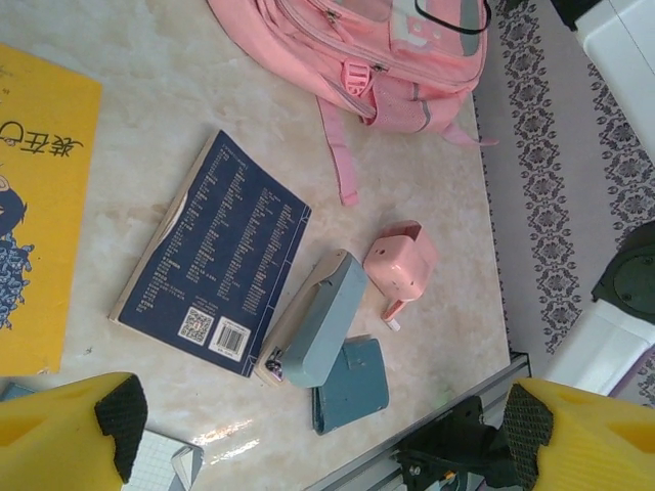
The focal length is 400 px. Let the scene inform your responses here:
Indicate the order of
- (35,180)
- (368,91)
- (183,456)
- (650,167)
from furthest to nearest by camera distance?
(650,167), (368,91), (183,456), (35,180)

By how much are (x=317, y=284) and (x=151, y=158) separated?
0.193 m

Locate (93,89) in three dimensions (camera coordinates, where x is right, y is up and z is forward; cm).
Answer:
(-16.9, 11.9, 29.6)

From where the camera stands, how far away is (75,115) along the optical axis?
28.6 cm

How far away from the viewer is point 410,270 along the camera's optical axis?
1.520 ft

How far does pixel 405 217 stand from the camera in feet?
1.842

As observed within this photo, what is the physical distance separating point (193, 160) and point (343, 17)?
0.736 ft

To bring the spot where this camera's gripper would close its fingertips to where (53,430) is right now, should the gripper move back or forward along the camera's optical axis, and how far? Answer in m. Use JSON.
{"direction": "back", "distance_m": 0.029}

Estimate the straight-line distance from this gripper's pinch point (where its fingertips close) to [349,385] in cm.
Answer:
35.3

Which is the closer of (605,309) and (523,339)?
(605,309)

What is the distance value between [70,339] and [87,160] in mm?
127

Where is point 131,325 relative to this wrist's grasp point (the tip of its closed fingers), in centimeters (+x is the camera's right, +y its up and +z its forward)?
(-13.8, -2.1, 19.7)

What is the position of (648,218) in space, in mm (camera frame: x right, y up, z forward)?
(520, 49, 632)

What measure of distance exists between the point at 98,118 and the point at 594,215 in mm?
745

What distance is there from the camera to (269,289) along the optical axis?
1.266 feet

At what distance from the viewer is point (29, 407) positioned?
0.072m

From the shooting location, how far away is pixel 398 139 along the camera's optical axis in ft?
1.877

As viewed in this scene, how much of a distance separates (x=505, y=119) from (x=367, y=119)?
1.403 feet

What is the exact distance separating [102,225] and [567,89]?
2.529 feet

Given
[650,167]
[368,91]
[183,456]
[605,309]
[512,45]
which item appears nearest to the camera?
[183,456]

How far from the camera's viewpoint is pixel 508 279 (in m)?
0.796

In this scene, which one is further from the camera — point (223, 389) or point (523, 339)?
point (523, 339)

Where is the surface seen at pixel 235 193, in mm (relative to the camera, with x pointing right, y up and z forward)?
(-78, 50, 369)

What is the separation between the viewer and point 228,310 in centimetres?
35.3

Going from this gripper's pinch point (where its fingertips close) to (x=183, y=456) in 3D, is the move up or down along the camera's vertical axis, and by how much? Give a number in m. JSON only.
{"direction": "down", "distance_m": 0.126}

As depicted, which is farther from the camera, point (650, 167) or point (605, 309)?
point (650, 167)

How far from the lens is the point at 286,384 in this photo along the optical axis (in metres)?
0.396
